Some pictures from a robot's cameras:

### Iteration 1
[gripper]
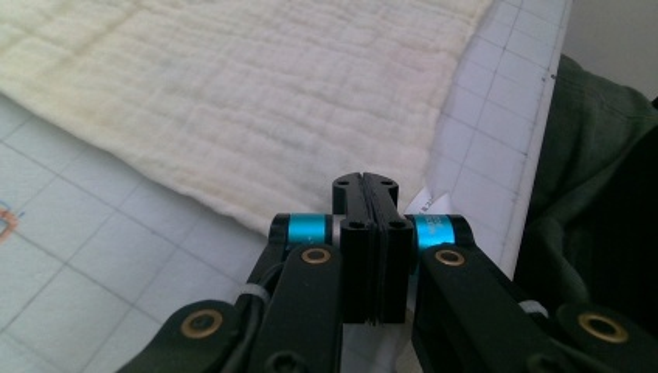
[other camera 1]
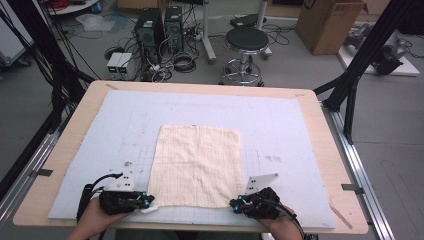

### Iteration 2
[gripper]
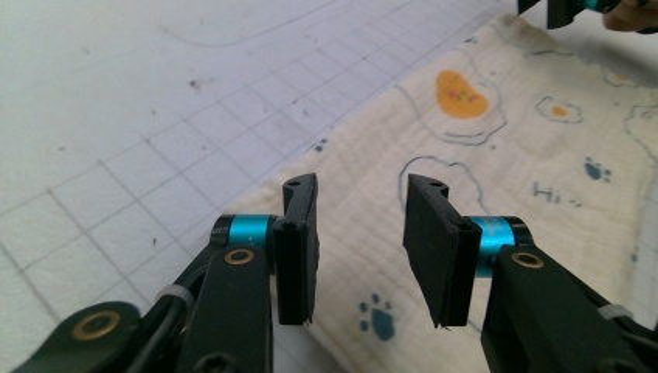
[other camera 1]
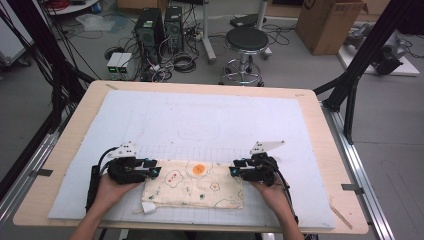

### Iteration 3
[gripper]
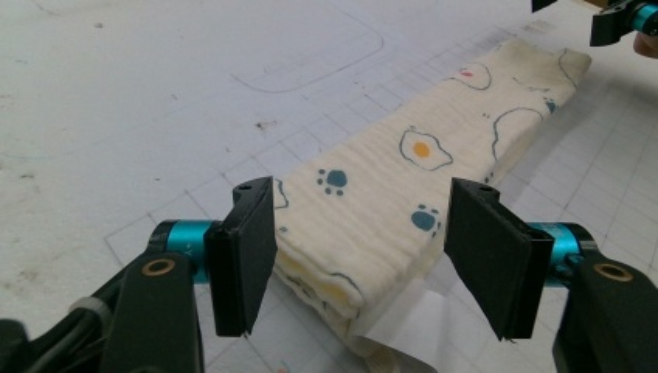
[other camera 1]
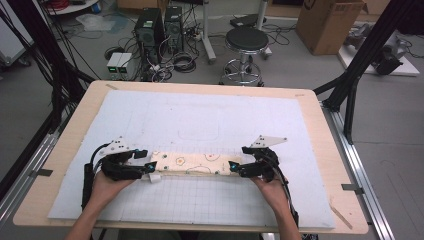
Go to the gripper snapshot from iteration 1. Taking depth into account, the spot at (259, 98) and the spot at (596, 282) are 22 centimeters apart.
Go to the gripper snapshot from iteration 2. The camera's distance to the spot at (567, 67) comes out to 28 centimeters.
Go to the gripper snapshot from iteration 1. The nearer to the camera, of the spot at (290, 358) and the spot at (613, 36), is the spot at (290, 358).
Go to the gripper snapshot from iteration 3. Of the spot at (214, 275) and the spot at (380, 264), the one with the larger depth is the spot at (380, 264).
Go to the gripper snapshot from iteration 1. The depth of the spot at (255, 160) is 12 centimeters.
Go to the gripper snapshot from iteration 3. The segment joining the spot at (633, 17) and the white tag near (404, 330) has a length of 29 centimeters.
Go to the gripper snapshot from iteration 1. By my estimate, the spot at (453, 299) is 6 centimeters from the camera.
